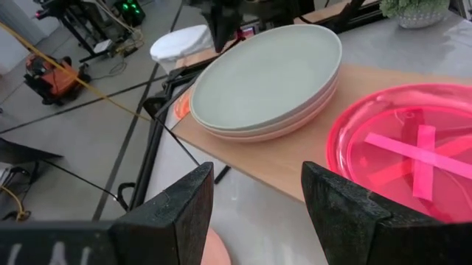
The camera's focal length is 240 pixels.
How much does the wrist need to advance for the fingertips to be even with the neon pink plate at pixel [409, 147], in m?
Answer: 0.097
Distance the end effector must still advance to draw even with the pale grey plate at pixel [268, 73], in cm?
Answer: 25.1
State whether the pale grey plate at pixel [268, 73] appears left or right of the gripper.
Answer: right
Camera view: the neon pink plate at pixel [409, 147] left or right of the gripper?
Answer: right
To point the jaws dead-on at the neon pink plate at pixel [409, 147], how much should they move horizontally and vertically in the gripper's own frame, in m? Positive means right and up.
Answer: 0.141, -0.026
